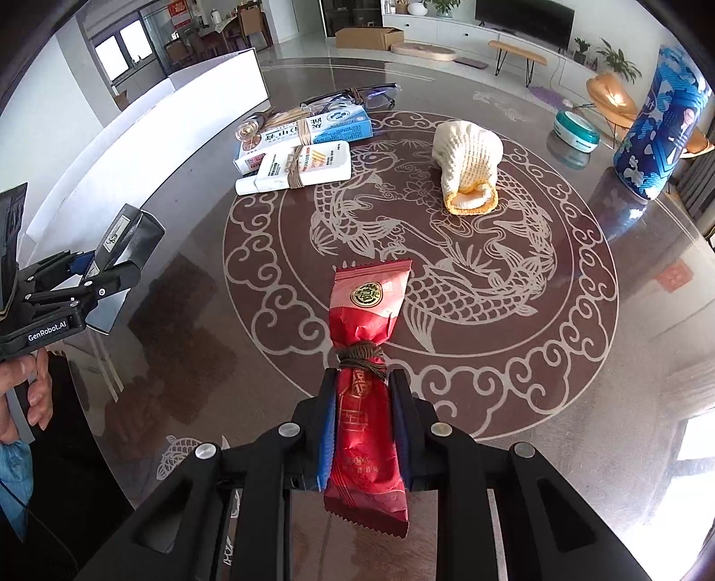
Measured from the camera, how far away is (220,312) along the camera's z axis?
0.186 meters

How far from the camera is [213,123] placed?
0.290 metres

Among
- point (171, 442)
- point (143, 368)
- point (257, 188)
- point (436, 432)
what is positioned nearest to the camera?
point (436, 432)

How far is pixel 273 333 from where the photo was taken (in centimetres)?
17.5

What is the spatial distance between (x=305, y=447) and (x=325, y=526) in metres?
0.103

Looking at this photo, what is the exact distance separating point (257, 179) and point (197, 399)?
0.189 meters

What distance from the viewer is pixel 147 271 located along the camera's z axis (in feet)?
0.698

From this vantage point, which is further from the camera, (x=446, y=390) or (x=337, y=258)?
(x=337, y=258)

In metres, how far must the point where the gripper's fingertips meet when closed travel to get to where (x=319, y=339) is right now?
0.053

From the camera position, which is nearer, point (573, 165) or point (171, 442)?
point (171, 442)

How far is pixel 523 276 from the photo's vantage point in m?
0.177

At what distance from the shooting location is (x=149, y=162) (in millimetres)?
236

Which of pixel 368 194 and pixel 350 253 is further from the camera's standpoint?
pixel 368 194

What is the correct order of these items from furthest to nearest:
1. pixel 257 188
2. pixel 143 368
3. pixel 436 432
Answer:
pixel 257 188
pixel 143 368
pixel 436 432

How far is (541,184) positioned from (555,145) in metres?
0.116

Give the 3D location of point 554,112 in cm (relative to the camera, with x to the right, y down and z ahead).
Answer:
(32.5, -32.9, 28.9)

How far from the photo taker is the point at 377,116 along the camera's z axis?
0.900ft

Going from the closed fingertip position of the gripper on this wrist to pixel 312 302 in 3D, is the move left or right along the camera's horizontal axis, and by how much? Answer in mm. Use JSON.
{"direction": "left", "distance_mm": 35}

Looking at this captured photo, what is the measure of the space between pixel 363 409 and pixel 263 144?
0.863ft

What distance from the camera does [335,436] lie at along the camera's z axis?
0.090 metres

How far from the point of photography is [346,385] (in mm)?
103

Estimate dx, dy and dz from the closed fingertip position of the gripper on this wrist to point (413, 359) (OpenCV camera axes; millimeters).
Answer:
(29, -5, 32)

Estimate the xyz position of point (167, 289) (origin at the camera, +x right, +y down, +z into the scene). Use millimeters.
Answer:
(-174, -16, 200)

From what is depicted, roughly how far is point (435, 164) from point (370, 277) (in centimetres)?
17.2

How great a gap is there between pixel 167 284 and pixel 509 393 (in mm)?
281

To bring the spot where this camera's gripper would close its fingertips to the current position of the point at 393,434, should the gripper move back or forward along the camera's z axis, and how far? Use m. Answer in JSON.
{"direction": "back", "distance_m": 0.035}

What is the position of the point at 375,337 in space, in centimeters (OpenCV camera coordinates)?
(0.6, 1.3, 11.8)
